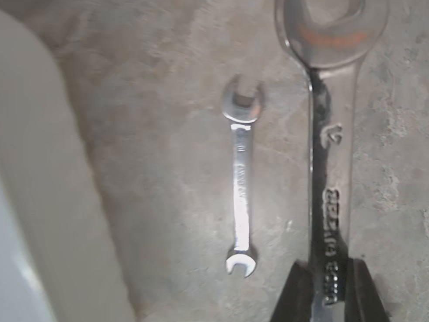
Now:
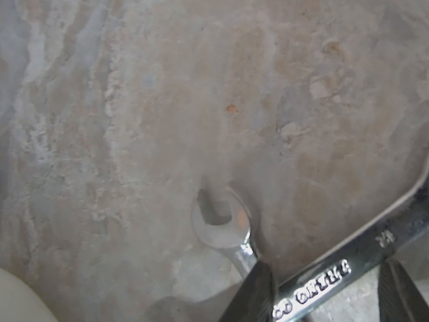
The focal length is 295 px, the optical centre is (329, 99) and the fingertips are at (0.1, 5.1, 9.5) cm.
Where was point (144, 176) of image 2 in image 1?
[207, 51]
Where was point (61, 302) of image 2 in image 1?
[74, 89]
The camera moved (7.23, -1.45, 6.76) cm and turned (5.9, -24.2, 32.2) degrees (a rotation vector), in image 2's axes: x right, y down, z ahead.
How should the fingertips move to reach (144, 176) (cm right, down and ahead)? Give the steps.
Match in image 1: (207, 51)
Lens distortion: small
Without the rotation = (207, 51) rotated by (-5.9, 24.2, -32.2) degrees = (334, 117)
Shift in x = 334 - 144 = 190 px
Pixels from centre = 334 - 329 = 5 px
Depth = (focal length * move right - pixels from centre * move ahead) / shift = (295 * 7.23 - 5 * 6.76) / 190 = (2132.85 - 33.8) / 190 = 2099.05 / 190 = 11.0 cm
Right of the camera ≈ -6.8 cm
Down from the camera ≈ 2.7 cm
Offset = (right, down, depth) - fingertips = (-6.8, 2.7, 11.0) - (0.1, 5.1, 9.5) = (-6.9, -2.4, 1.5) cm
Between the fingers? no
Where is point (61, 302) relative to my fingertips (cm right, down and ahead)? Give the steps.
Match in image 1: (74, 89)
Lens distortion: small
Without the rotation = (74, 89) rotated by (-5.9, 24.2, -32.2) degrees = (266, 199)
Shift in x = 266 - 61 = 205 px
Pixels from centre = 266 - 329 = -63 px
Depth = (focal length * move right - pixels from centre * move ahead) / shift = (295 * 7.23 - (-63) * 6.76) / 205 = (2132.85 - (-425.88)) / 205 = 2558.73 / 205 = 12.5 cm
Right of the camera ≈ -11.4 cm
Down from the camera ≈ 8.0 cm
Offset = (right, down, depth) - fingertips = (-11.4, 8.0, 12.5) - (0.1, 5.1, 9.5) = (-11.5, 2.9, 3.0) cm
Between the fingers? no
